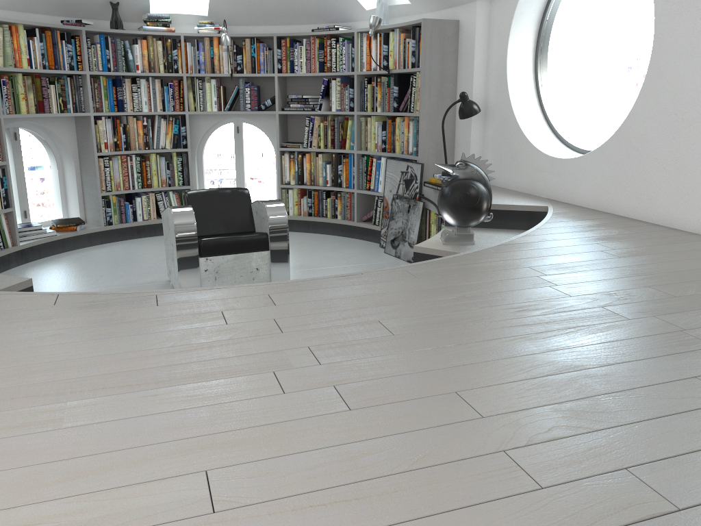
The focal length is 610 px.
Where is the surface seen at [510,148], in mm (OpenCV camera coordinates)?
(1272, -762, 4828)

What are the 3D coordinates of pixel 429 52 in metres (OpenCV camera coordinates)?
(0.67, -1.63, 5.13)

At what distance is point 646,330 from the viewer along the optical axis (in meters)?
1.89

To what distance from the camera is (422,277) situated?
2.46 m

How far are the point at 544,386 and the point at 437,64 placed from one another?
162 inches

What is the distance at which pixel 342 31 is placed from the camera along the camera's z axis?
232 inches

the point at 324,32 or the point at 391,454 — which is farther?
the point at 324,32

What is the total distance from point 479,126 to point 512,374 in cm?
385

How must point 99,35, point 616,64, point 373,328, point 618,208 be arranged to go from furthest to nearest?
point 616,64
point 99,35
point 618,208
point 373,328

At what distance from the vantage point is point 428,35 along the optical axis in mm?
5095

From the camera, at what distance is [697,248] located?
9.58ft

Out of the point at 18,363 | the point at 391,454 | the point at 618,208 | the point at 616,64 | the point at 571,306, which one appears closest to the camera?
the point at 391,454

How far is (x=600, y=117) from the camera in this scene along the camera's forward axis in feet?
70.5

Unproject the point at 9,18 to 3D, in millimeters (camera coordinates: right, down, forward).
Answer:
(-2814, -1862, 5004)

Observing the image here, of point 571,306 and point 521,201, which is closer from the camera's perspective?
point 571,306

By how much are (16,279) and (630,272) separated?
2891 millimetres

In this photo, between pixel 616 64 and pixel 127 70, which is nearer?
pixel 127 70

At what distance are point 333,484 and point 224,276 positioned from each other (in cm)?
336

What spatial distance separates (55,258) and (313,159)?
104 inches

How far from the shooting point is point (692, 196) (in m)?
3.26

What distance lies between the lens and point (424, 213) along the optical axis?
5.40 m

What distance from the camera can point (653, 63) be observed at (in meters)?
3.44

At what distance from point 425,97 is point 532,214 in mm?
1615
